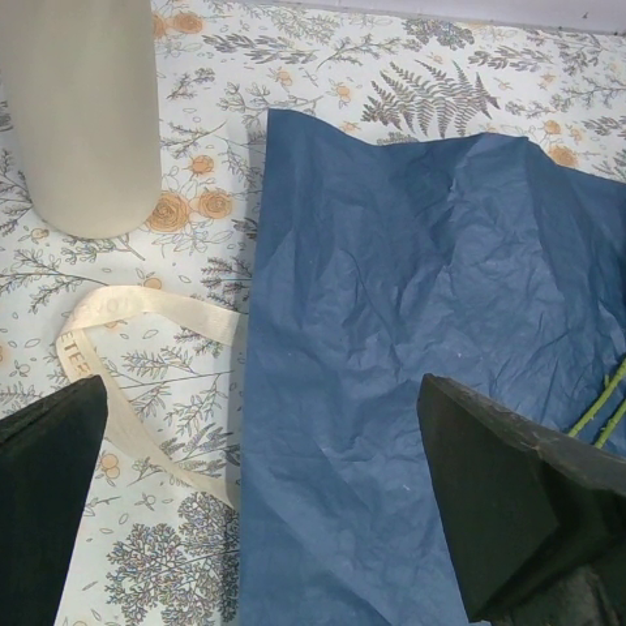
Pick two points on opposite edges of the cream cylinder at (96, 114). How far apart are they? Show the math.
Actual size ≈ 8.3 cm
Opposite edges: (13, 121), (157, 110)
Apparent size = √((157 − 13)² + (121 − 110)²) = 144 px
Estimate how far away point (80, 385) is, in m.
0.13
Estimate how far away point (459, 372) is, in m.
0.42
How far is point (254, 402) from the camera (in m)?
0.37
